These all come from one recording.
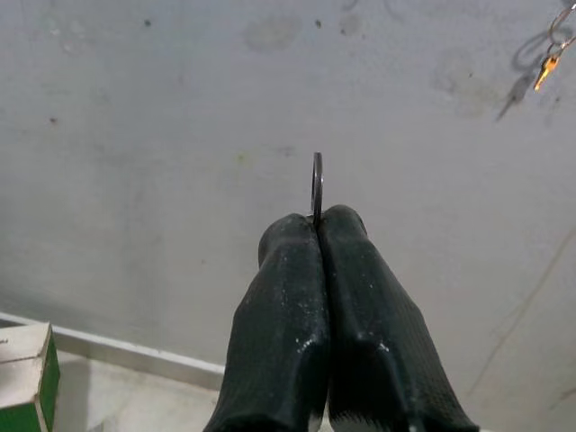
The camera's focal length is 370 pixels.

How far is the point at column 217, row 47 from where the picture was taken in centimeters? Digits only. 52.2
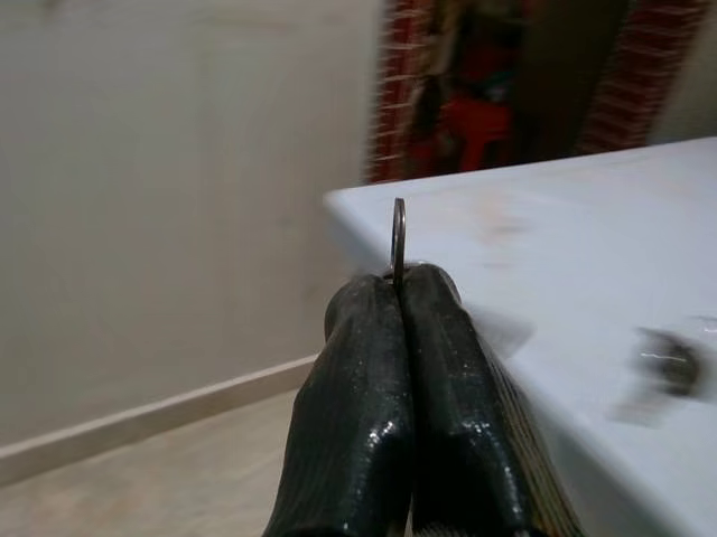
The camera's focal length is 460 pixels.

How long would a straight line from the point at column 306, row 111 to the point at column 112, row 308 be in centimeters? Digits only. 48.1
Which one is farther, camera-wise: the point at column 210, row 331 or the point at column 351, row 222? point at column 210, row 331
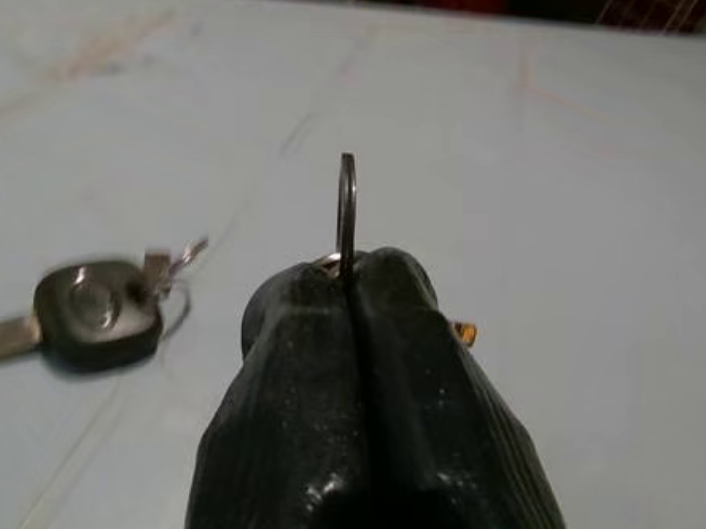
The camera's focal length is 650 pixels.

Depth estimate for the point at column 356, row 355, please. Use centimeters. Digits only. 7.3
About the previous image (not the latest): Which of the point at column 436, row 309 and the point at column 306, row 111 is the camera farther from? point at column 306, row 111
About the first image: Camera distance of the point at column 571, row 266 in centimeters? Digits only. 57.1
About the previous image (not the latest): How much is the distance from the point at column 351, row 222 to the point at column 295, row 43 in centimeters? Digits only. 51.4
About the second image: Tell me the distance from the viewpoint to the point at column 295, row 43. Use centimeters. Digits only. 75.1
